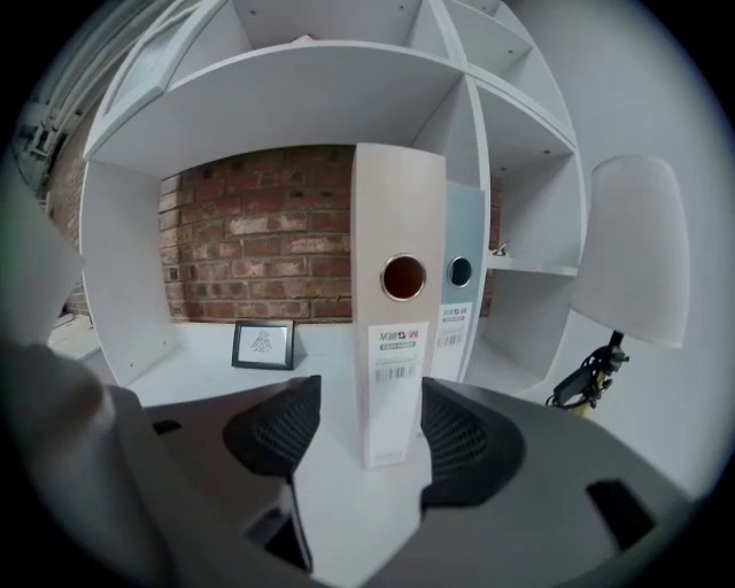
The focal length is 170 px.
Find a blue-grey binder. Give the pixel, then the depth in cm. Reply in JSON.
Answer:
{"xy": [458, 300], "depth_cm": 15.4}

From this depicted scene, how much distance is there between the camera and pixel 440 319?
15.5cm

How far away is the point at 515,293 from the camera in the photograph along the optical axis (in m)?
0.368

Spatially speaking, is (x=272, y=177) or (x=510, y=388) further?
(x=272, y=177)

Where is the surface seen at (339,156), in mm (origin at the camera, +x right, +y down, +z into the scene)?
(-82, -356, 379)

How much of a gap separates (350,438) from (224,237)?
558 millimetres

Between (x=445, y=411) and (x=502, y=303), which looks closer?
(x=445, y=411)

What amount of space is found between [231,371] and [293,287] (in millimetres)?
261

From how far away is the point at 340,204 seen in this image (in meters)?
0.413

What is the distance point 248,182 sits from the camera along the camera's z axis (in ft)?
1.184

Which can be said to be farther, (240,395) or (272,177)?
(272,177)

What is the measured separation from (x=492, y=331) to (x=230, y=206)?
32.57 inches

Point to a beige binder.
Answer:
(396,309)

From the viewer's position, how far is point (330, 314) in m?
0.479

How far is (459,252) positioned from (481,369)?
342 mm

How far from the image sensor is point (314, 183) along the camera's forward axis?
389 millimetres

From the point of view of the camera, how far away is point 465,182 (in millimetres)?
170

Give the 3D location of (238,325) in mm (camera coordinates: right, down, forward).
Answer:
(-324, 79, 361)

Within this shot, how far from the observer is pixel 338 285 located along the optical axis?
463mm
